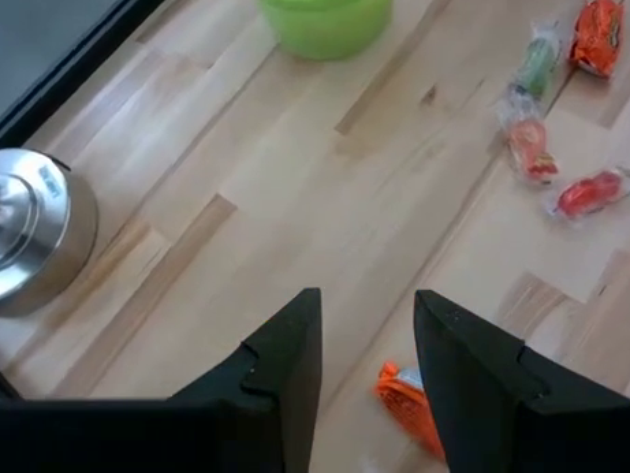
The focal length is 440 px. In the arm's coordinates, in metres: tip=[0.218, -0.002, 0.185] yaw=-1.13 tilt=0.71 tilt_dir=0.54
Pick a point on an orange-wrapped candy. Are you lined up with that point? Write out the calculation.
Orange-wrapped candy: at (593, 55)
Where the gripper would land if lowered vertically: (371, 363)
Offset right in the picture ≈ 0.173 m
Offset up in the picture ≈ 0.217 m
Picture right, in the arm's axes = (cos(yaw), sin(yaw)) = (cos(-1.13), sin(-1.13)) = (0.427, -0.904)
Picture up, in the arm's axes = (-sin(yaw), cos(yaw)) = (0.904, 0.427)
Move = offset right * picture right + offset up * picture up = 0.173 * (0.427, -0.904) + 0.217 * (0.904, 0.427) = (0.270, -0.064) m
New position = tip + move = (0.218, -0.002) + (0.270, -0.064) = (0.488, -0.066) m
Distance to move = sqrt(0.270^2 + (-0.064)^2) = 0.277 m
Lined up (within 0.02 m)? 0.277 >= 0.02, so no
